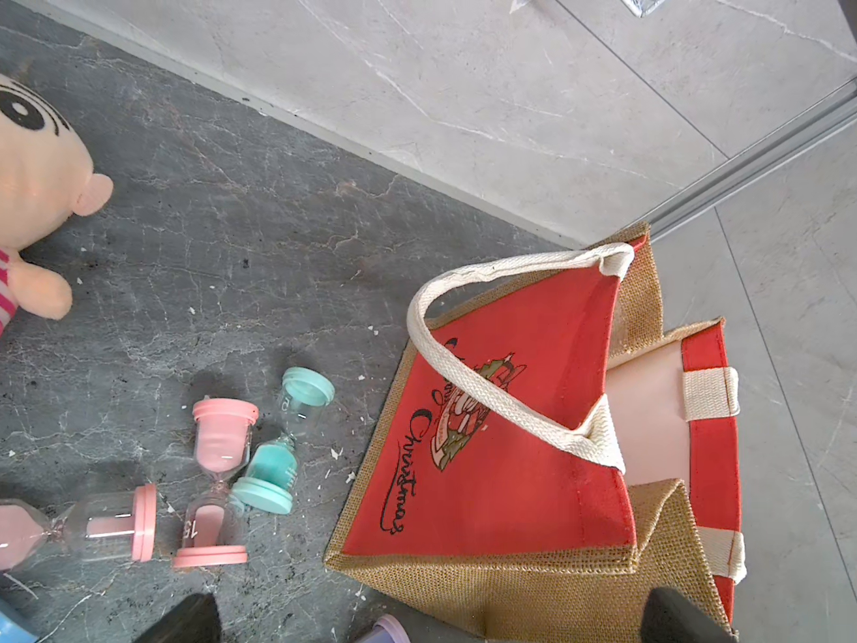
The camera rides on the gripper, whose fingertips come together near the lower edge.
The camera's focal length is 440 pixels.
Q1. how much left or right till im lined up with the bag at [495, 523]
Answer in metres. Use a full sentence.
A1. The horizontal offset in the image from the tool tip to the bag at [495, 523] is 0.037 metres to the right.

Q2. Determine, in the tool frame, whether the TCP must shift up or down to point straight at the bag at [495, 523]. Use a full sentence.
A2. In the gripper's own frame, pointing straight at the bag at [495, 523] requires the gripper to move down.

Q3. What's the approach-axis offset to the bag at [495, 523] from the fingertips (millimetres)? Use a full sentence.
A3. To be level with the bag at [495, 523], the gripper must still advance 129 millimetres.

